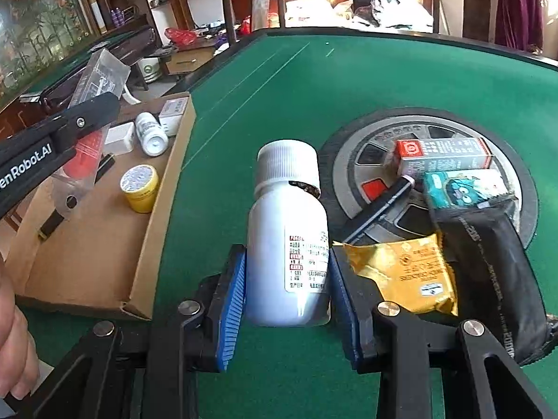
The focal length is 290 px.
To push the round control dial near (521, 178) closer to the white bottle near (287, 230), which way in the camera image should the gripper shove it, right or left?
left
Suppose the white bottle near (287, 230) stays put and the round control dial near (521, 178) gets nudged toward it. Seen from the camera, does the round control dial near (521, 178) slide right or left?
left
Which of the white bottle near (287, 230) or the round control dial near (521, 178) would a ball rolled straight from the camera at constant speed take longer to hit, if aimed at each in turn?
the round control dial
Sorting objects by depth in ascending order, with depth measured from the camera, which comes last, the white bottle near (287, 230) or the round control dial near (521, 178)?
the round control dial
